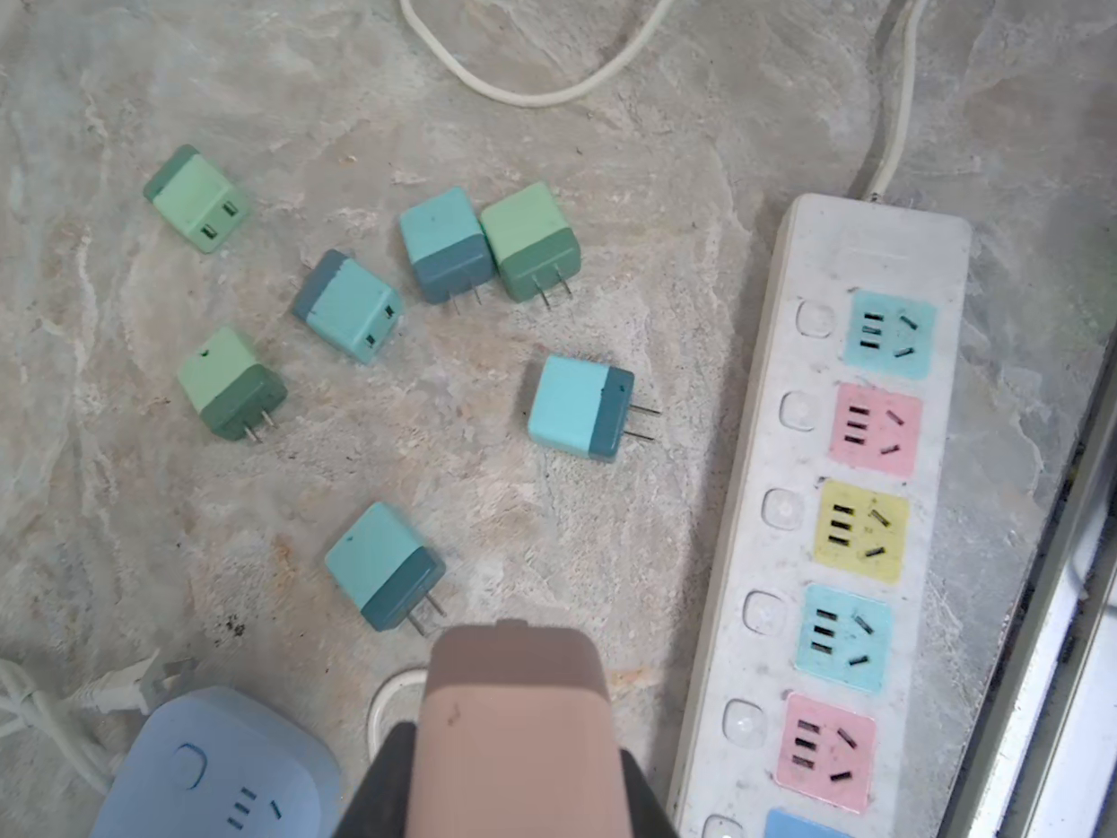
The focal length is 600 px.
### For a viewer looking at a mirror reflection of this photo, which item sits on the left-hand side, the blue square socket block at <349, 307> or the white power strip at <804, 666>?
the white power strip

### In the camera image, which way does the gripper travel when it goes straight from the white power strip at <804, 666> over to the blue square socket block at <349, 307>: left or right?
left

